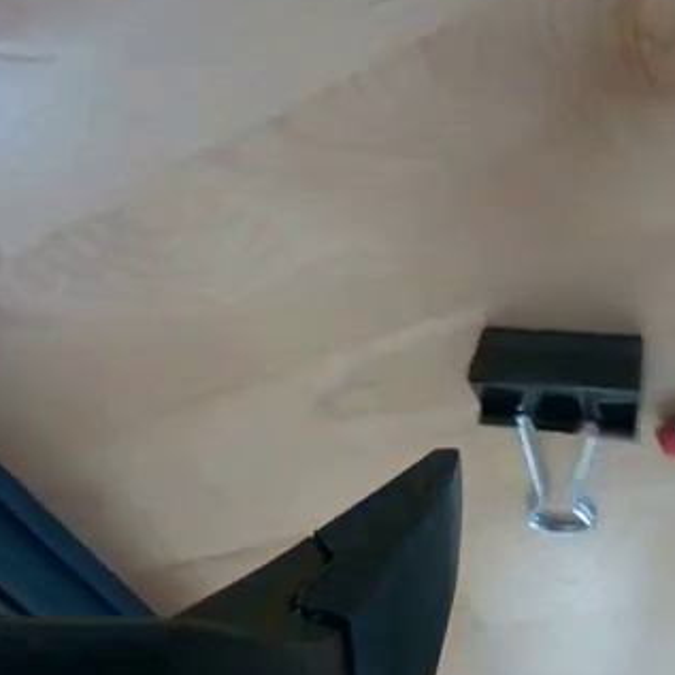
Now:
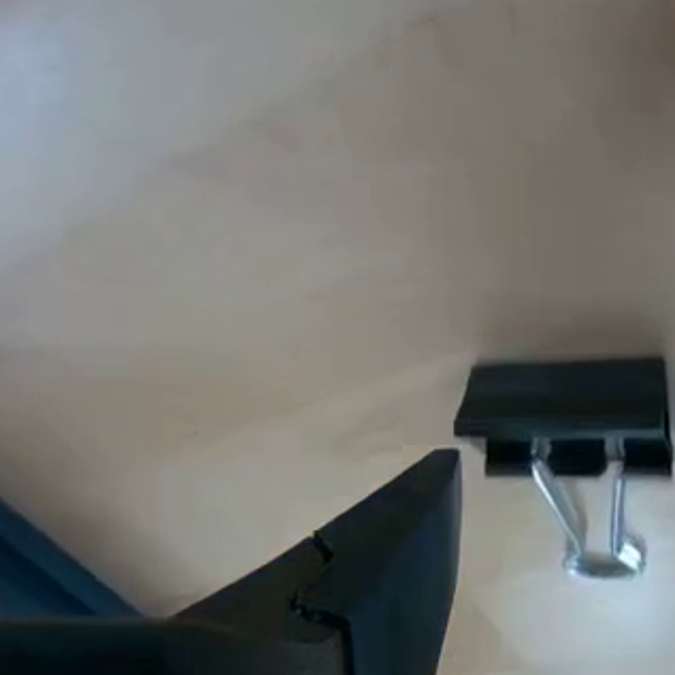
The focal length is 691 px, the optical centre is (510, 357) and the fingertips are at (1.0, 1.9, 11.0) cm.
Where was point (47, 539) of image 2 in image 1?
[44, 508]
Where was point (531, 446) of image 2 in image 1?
[520, 402]
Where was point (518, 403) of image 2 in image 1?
[517, 364]
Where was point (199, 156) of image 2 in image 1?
[220, 150]
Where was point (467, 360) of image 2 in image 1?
[460, 324]
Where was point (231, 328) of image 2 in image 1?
[239, 298]
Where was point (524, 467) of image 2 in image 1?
[511, 421]
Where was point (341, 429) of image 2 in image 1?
[329, 387]
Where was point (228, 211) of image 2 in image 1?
[244, 197]
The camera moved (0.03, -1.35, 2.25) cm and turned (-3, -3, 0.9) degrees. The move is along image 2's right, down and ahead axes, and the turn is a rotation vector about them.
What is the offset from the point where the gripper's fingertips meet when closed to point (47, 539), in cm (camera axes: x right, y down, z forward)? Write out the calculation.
In image 1: (44, 508)
Lens distortion: small
Corrected for the turn = (44, 508) rotated by (3, 3, -0.9) degrees = (101, 473)
Shift in y = 473 - 539 = -66 px
Pixels from centre = 473 - 357 = 116 px
Depth = (focal length * move down - pixels from centre * move ahead) / shift = (691 * (-1.35) - 116 * 2.25) / (-66) = (-932.85 - 261) / (-66) = -1193.85 / (-66) = 18.1 cm
Right of the camera: about -12.3 cm
Down from the camera: about 4.8 cm
From the fingertips = (right, down, depth) - fingertips = (-12.3, 4.8, 18.1) - (1.0, 1.9, 11.0) = (-13.3, 2.9, 7.1) cm
Would the fingertips close on that exact spot? no
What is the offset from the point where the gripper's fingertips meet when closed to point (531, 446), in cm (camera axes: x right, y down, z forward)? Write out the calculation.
In image 1: (520, 402)
Lens distortion: small
Corrected for the turn = (520, 402) rotated by (3, 3, -0.9) degrees = (557, 365)
Shift in y = 365 - 446 = -81 px
Pixels from centre = 365 - 357 = 8 px
Depth = (focal length * move down - pixels from centre * move ahead) / shift = (691 * (-1.35) - 8 * 2.25) / (-81) = (-932.85 - 18) / (-81) = -950.85 / (-81) = 11.7 cm
Right of the camera = (x - centre x) * depth / focal length = (531 - 510) * 11.7 / 691 = 0.4 cm
Down from the camera = (y - centre y) * depth / focal length = (446 - 357) * 11.7 / 691 = 1.5 cm
From the fingertips = (right, down, depth) - fingertips = (0.4, 1.5, 11.7) - (1.0, 1.9, 11.0) = (-0.6, -0.4, 0.7) cm
Would the fingertips close on that exact spot? maybe
